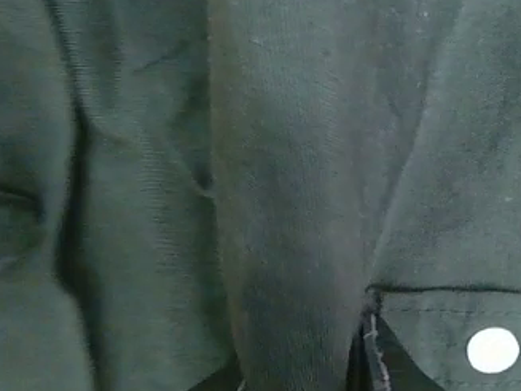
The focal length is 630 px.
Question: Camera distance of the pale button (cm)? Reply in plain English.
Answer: The pale button is at a depth of 18.8 cm.

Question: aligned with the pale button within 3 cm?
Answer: No.

